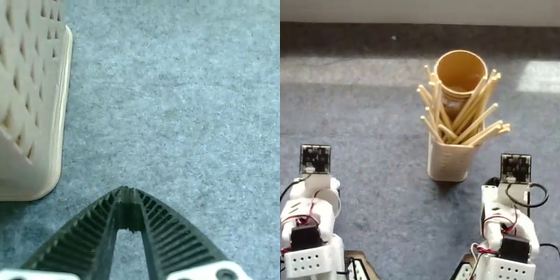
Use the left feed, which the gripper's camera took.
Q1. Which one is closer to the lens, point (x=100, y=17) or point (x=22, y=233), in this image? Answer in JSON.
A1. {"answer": "point (x=22, y=233)"}

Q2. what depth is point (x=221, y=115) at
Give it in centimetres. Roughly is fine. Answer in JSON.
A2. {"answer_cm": 19}

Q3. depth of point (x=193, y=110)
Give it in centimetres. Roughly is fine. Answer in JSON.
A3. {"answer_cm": 19}

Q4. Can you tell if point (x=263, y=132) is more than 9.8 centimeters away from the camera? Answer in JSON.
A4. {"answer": true}

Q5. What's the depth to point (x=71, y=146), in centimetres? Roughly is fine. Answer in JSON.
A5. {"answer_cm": 18}

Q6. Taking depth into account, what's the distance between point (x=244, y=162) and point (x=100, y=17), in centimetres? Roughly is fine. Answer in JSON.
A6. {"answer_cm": 16}

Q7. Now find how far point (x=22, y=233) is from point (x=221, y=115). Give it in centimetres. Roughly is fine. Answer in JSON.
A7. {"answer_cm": 15}

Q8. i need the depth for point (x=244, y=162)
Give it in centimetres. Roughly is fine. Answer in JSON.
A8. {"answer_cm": 18}

